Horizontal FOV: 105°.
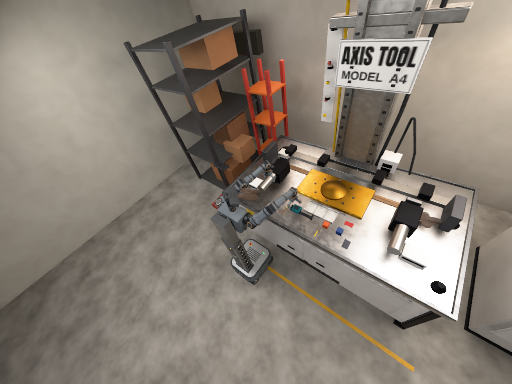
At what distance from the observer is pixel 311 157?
8.712 feet

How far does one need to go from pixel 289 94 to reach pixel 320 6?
1221mm

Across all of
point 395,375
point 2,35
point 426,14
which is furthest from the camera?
point 2,35

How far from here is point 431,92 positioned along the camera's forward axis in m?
2.304

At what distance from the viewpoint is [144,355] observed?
231.6cm

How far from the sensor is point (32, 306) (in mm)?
2968

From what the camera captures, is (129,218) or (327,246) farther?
(129,218)

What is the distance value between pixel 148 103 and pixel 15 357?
13.255 ft

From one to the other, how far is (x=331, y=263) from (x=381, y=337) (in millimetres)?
909

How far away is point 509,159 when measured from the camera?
7.483ft

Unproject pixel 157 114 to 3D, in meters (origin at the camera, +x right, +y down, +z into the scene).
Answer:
(-1.874, -1.474, 3.754)

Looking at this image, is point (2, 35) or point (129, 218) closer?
point (2, 35)

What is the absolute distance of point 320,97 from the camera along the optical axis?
10.393 ft

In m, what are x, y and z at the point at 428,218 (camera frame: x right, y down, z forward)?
(1.606, 0.247, 1.837)

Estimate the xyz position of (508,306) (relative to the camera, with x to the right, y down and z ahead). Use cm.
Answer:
(207.4, 94.1, 162.1)

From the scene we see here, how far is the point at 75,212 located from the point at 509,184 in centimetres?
624.1

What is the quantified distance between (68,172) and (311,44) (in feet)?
13.359

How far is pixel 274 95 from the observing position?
368.7 centimetres

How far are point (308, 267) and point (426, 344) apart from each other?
1.304 metres

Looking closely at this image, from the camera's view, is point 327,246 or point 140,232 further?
point 140,232

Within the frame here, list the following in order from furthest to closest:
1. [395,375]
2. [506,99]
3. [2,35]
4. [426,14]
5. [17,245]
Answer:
[17,245] → [2,35] → [506,99] → [395,375] → [426,14]

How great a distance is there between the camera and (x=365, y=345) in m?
2.036

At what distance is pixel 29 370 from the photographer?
2.423m
